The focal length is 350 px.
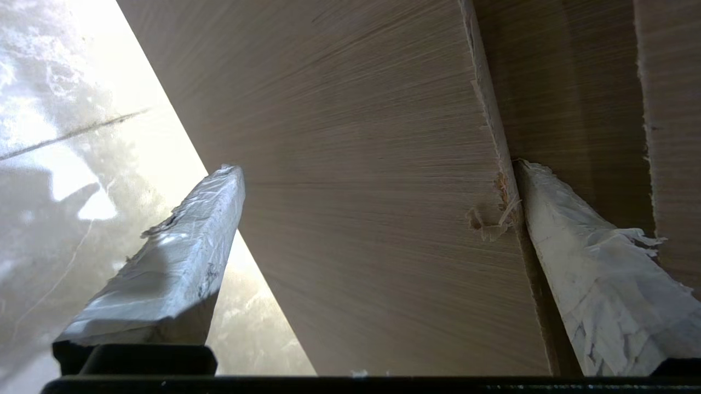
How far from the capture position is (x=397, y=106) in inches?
4.73

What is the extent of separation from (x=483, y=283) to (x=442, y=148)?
52 mm

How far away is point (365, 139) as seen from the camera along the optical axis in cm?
13.9

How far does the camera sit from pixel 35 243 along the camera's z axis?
382 millimetres

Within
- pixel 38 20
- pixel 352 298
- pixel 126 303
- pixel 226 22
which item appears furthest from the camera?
pixel 38 20

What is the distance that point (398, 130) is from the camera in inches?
4.91

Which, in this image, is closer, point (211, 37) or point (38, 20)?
point (211, 37)

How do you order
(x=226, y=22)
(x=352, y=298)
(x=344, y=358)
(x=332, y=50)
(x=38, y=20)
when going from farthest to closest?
(x=38, y=20) → (x=344, y=358) → (x=352, y=298) → (x=226, y=22) → (x=332, y=50)

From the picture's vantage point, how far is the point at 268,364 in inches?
22.18

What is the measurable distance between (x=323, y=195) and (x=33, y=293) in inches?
15.92

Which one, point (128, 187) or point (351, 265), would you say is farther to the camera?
point (128, 187)

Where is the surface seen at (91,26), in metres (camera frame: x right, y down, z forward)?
(-0.303, -0.199, 0.406)

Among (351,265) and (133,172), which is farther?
(133,172)

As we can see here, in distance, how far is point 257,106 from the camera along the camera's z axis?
184 mm

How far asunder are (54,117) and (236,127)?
31.8 centimetres

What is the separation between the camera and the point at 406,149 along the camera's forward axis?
0.126 meters

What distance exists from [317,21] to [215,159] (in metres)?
0.167

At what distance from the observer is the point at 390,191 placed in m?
0.142

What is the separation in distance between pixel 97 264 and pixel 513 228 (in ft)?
1.553

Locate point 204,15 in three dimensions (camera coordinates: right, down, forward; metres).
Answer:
(-0.078, -0.096, 0.183)

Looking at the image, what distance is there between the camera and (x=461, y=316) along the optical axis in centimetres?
14.6

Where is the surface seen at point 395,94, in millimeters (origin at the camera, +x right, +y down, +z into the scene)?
(14, -35, 119)

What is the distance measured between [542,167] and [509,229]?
22mm
